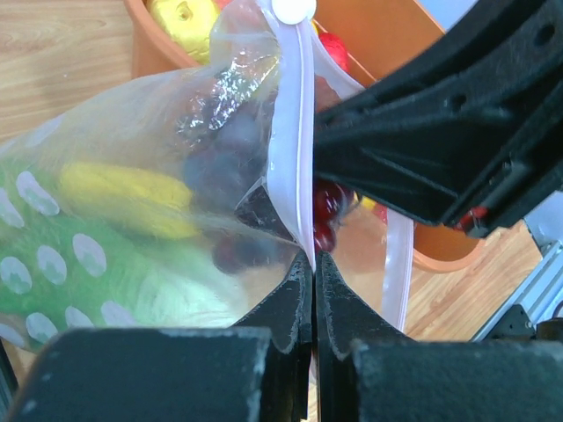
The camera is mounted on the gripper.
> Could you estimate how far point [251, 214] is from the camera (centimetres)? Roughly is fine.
17 centimetres
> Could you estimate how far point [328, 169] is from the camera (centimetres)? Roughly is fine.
17 centimetres
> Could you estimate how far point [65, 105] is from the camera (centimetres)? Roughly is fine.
39 centimetres
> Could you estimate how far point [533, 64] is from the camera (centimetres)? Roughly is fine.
10 centimetres
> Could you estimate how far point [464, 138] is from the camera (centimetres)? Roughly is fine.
14 centimetres
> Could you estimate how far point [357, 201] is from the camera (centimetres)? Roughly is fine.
20 centimetres
